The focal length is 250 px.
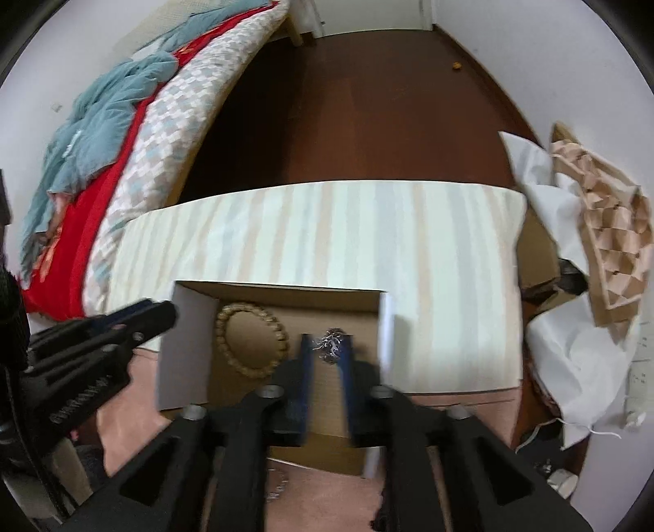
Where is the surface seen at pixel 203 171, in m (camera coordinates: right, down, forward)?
(-0.553, -0.485, 0.976)

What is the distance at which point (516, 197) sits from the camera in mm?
230

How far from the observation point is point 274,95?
105.9 centimetres

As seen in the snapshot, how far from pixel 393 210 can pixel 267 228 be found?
13.0 cm

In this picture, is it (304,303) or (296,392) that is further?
(304,303)

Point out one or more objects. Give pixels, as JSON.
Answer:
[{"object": "silver chain", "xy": [331, 348]}]

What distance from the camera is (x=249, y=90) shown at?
3.750 feet

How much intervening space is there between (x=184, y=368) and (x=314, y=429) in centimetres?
12.6

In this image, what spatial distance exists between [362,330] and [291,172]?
0.789 m

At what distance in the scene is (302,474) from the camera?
0.588 feet

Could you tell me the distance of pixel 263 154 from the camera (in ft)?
3.010

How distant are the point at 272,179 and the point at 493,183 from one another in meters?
0.785

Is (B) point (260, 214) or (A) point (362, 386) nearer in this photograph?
(A) point (362, 386)

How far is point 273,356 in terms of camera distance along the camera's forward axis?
21.7cm

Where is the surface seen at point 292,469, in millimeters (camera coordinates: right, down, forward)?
(-30, 177, 182)

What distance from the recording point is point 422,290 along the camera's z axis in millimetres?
205

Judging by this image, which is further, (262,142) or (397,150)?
(262,142)

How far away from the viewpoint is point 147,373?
0.245m
